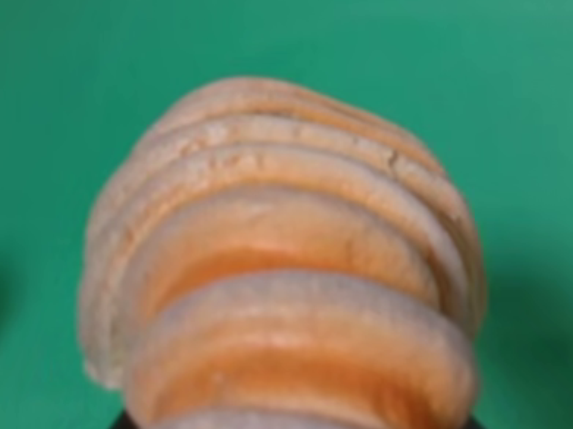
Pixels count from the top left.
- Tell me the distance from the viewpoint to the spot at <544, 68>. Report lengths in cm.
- Approx. 33.1cm
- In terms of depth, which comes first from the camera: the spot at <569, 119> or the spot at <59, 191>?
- The spot at <569, 119>
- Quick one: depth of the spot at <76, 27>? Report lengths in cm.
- Approx. 42.2cm
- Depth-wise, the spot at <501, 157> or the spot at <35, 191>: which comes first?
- The spot at <501, 157>
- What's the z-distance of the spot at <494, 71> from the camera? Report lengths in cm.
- Approx. 33.7cm
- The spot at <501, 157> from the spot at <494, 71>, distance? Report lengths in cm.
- Approx. 4.1cm
